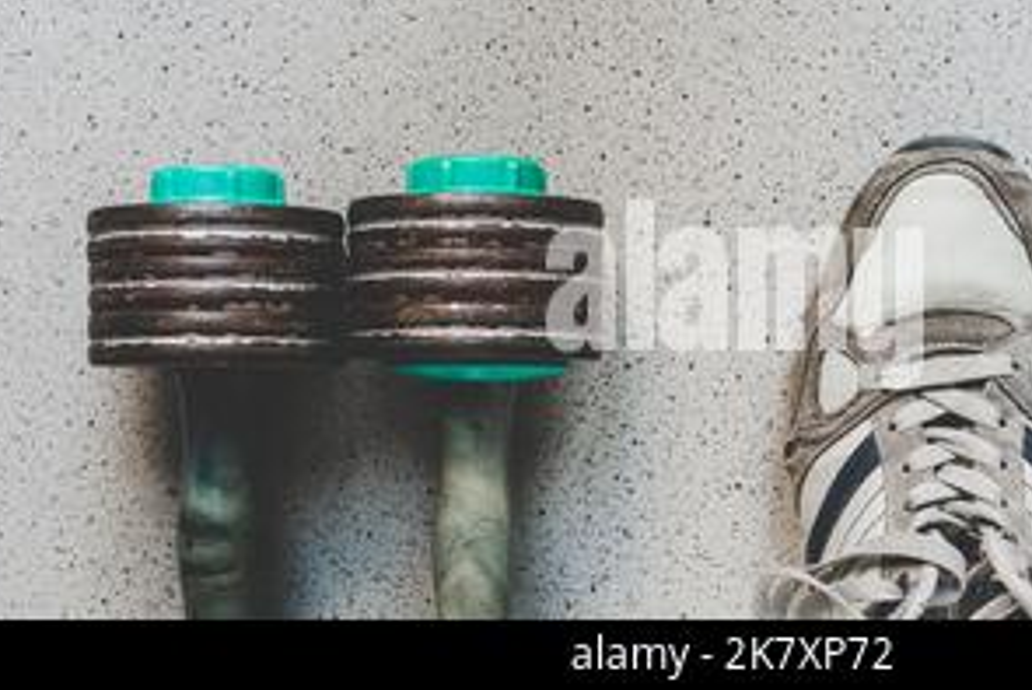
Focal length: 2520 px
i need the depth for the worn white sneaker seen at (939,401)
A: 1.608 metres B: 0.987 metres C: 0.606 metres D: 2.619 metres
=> B: 0.987 metres
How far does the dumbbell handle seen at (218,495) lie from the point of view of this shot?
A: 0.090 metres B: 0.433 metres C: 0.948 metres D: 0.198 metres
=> C: 0.948 metres
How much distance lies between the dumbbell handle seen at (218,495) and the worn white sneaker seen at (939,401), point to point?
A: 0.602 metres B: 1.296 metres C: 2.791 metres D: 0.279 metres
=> D: 0.279 metres
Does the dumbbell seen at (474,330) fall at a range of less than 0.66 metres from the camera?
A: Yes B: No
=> B: No
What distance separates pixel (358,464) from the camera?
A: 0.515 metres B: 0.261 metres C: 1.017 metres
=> C: 1.017 metres
